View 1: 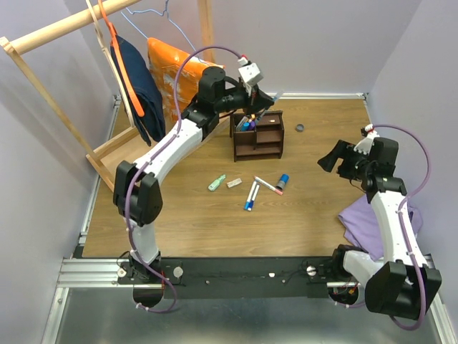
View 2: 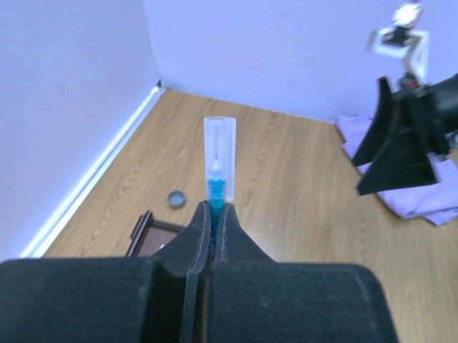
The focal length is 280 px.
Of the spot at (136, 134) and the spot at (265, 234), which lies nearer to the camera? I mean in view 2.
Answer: the spot at (265, 234)
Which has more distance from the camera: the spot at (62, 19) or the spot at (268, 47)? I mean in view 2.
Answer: the spot at (268, 47)
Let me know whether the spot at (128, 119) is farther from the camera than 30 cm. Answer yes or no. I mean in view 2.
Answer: yes
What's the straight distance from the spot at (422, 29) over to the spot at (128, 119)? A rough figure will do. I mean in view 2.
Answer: 64 cm
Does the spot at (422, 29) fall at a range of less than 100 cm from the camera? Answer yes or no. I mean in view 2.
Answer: yes
